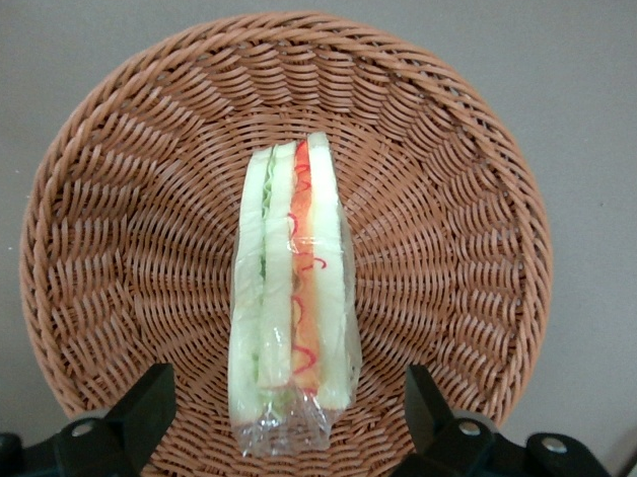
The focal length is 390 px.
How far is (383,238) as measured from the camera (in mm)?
251

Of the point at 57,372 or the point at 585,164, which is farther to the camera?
the point at 585,164

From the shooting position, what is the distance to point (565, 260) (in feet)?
0.89

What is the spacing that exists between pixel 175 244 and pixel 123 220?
36 mm

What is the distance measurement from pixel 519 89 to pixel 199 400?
298 millimetres

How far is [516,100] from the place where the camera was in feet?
0.84

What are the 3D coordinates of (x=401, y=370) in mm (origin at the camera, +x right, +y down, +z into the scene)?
(56, 89, 264)

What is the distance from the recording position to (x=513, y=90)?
0.838 feet

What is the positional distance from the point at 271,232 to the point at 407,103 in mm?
108

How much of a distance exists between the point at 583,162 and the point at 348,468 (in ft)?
0.84

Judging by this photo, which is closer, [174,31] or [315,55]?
[315,55]

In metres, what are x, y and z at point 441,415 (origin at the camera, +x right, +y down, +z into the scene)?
(0.036, 0.052, 0.113)

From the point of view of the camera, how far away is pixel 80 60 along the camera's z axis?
253mm

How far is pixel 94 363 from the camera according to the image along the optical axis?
241 mm

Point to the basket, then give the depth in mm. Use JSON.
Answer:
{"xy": [451, 200], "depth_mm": 244}

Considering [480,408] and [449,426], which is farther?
[480,408]

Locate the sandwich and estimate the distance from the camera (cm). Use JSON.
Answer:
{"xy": [294, 291], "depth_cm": 16.1}

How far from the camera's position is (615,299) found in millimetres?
274

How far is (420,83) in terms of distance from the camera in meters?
0.20
